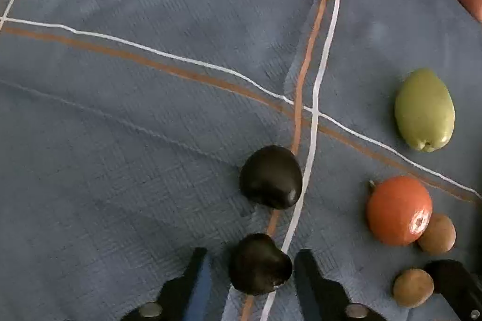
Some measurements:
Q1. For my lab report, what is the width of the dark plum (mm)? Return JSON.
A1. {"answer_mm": 24}

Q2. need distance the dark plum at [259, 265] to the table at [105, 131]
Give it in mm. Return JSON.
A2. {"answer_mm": 88}

